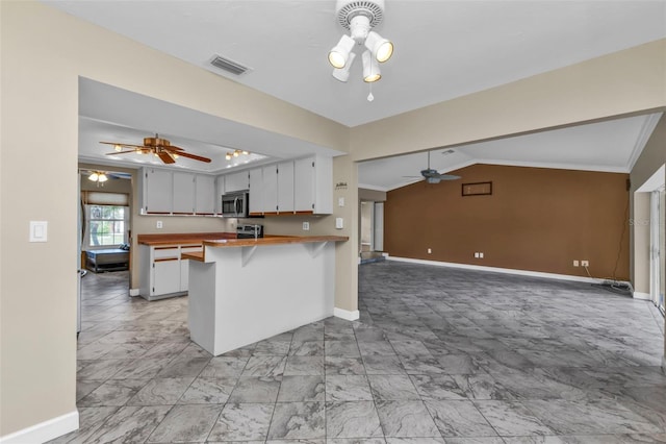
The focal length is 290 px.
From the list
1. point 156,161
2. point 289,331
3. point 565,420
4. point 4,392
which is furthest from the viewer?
point 156,161

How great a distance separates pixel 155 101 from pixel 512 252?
8129 mm

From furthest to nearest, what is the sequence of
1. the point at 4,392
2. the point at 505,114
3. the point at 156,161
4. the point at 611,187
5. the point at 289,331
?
the point at 611,187, the point at 156,161, the point at 289,331, the point at 505,114, the point at 4,392

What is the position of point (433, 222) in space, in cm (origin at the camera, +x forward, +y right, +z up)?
(888, 310, -2)

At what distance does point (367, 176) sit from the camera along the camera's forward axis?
333 inches

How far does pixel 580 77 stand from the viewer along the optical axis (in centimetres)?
216

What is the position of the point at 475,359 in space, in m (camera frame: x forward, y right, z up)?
(2.70, 1.33, -1.28)

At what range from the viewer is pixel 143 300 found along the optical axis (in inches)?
179

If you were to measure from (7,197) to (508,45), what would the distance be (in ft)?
10.3

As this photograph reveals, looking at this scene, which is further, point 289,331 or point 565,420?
point 289,331

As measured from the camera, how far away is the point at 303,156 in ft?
12.7

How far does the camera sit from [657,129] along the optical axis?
311cm

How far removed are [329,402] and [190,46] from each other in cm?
266

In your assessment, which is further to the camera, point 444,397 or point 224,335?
point 224,335

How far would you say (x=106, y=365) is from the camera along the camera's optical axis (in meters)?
2.50

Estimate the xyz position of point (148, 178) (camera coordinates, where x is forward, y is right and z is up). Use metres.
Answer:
(4.90, -3.15, 0.74)

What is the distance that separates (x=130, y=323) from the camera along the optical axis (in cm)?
353

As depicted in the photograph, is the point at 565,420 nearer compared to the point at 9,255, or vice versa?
the point at 9,255

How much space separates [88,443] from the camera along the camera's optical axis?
162 centimetres

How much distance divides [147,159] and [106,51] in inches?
132

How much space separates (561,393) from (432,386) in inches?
36.8

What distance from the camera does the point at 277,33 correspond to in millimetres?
1865

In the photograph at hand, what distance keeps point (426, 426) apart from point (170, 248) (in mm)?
4367
